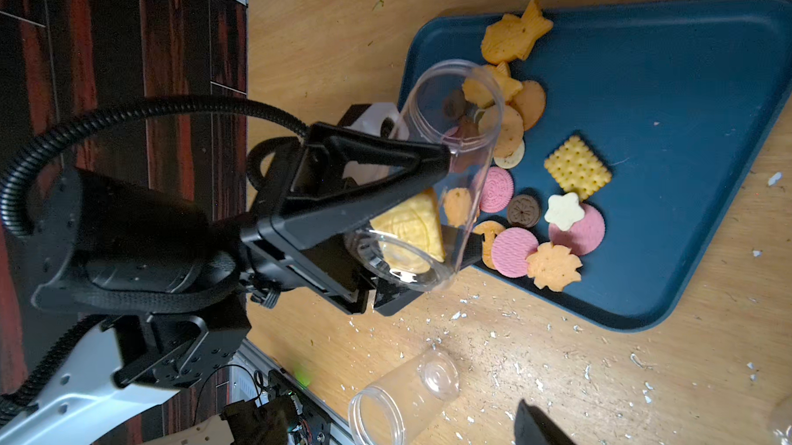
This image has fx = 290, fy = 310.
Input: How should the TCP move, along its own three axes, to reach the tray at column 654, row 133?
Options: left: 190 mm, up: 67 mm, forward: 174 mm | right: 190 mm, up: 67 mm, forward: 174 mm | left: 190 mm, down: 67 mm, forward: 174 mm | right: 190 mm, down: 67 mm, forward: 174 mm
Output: right: 190 mm, up: 67 mm, forward: 174 mm
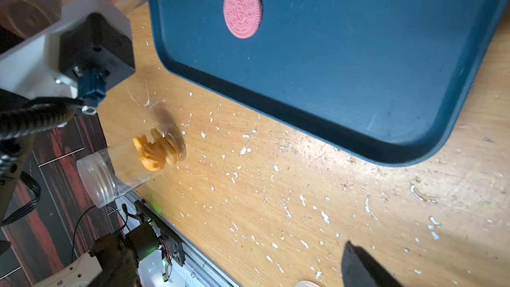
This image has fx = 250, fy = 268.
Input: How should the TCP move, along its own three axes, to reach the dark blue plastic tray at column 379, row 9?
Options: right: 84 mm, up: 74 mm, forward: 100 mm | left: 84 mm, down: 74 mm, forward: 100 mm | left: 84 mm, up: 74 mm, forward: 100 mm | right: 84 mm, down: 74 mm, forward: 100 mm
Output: right: 84 mm, up: 74 mm, forward: 100 mm
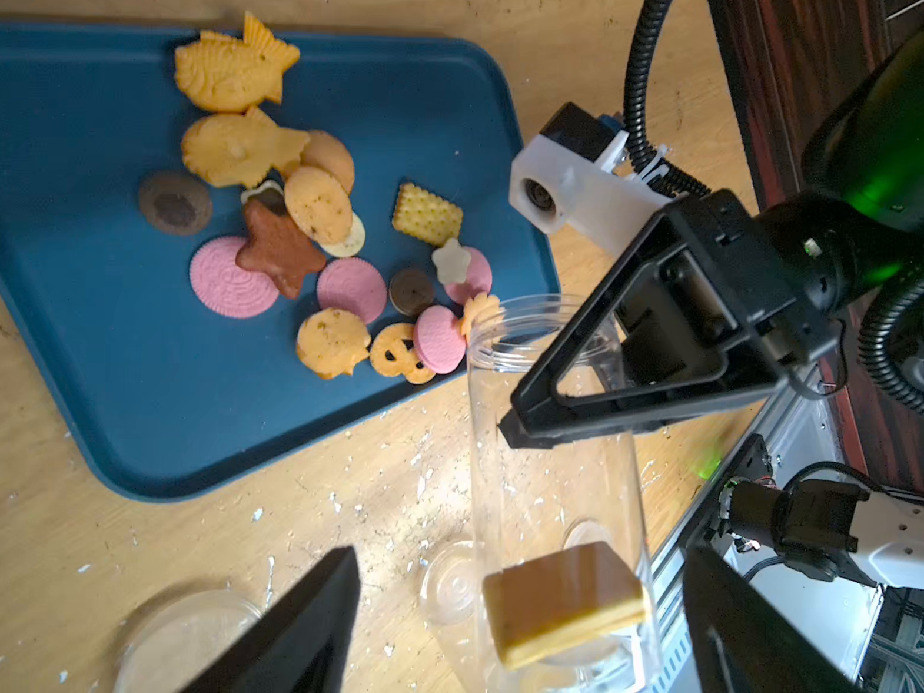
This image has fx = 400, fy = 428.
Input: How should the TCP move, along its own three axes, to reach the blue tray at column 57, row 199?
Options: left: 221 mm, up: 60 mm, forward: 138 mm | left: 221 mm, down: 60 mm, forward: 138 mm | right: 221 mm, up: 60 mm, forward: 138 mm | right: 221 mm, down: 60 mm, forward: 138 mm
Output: left: 221 mm, up: 60 mm, forward: 138 mm
